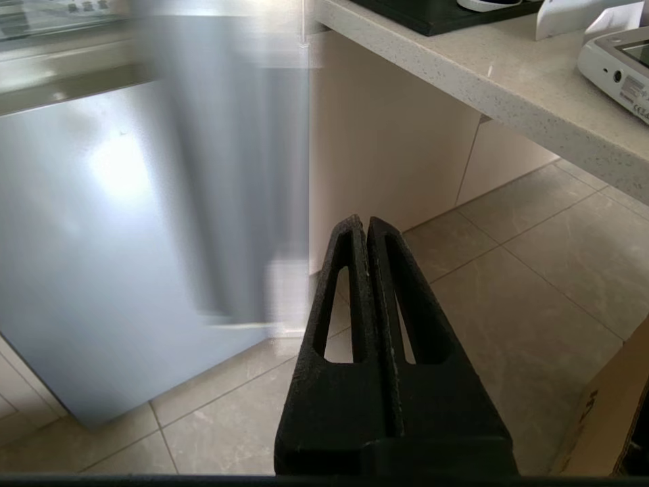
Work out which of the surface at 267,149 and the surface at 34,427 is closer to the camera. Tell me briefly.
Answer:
The surface at 267,149 is closer to the camera.
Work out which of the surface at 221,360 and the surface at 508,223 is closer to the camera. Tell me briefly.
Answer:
The surface at 221,360 is closer to the camera.
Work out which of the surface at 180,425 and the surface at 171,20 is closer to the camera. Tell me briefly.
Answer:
The surface at 171,20 is closer to the camera.
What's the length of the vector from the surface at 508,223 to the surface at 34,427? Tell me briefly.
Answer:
Around 63.9 inches, point to point.
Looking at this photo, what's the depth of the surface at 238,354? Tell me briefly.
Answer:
Estimated at 48.0 inches.
